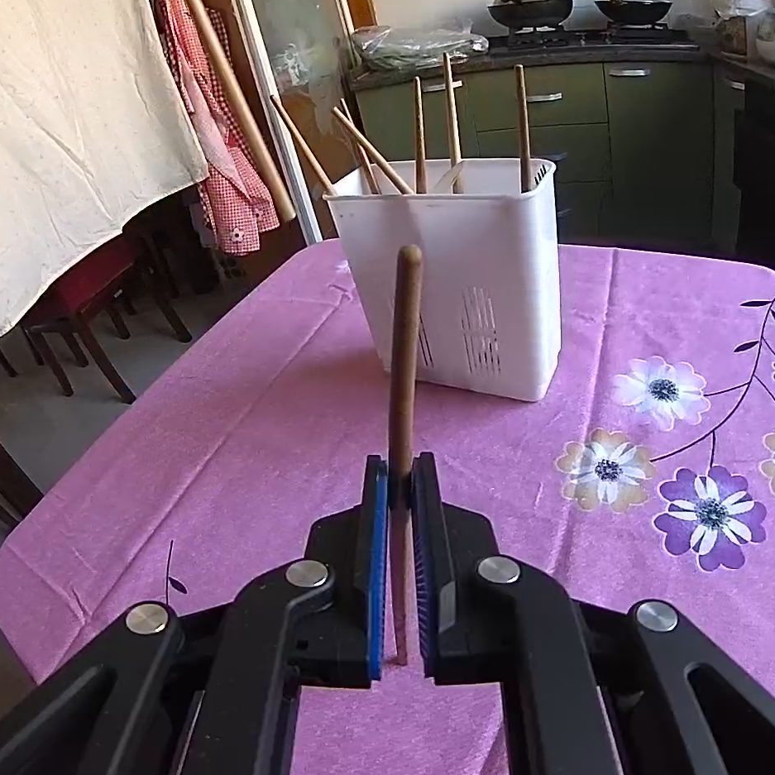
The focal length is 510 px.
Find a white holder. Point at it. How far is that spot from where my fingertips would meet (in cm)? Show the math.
Where the fingertips would meet: at (395, 493), depth ≈ 12.9 cm
White holder: at (454, 286), depth ≈ 31.3 cm
Forward = object depth - fingertip depth = 31.3 - 12.9 = 18.4 cm
Right of the fingertips ≈ 3.8 cm
Down from the fingertips ≈ -7.7 cm
Distance = √(forward² + right² + down²) = √(18.4² + 3.8² + (-7.7)²) = 20.3 cm
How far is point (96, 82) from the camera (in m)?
0.96
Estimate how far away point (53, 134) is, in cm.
84.2
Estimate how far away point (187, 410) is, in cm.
43.4
